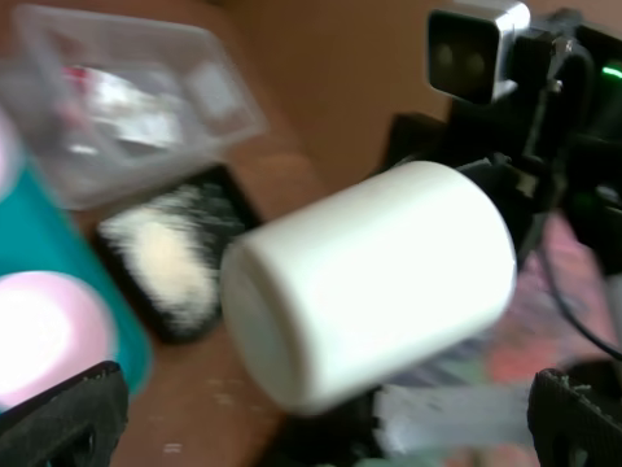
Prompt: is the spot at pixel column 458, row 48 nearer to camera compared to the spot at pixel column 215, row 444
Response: Yes.

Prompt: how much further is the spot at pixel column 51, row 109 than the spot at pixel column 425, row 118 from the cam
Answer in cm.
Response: 21

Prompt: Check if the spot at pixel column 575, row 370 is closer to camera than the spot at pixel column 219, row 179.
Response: Yes.

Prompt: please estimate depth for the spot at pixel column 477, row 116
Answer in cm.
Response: 22

